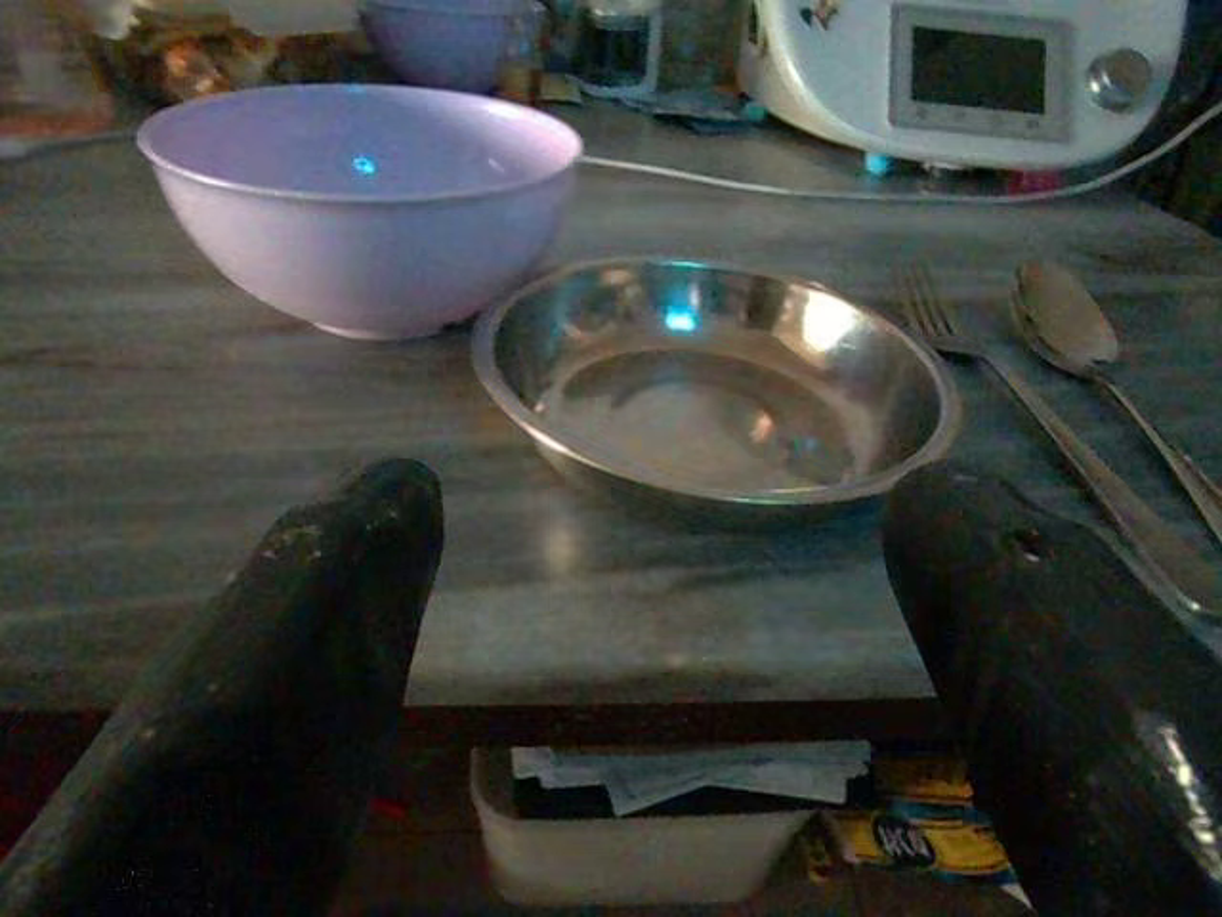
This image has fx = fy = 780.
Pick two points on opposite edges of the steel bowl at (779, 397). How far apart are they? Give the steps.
True size ≈ 13.3 cm
Edge pixels: (473, 360), (960, 419)
Size in pixels = √((960 − 473)² + (419 − 360)²) = 491 px
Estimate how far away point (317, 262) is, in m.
0.23
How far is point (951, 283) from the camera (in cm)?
35.7
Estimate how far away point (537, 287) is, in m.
0.26
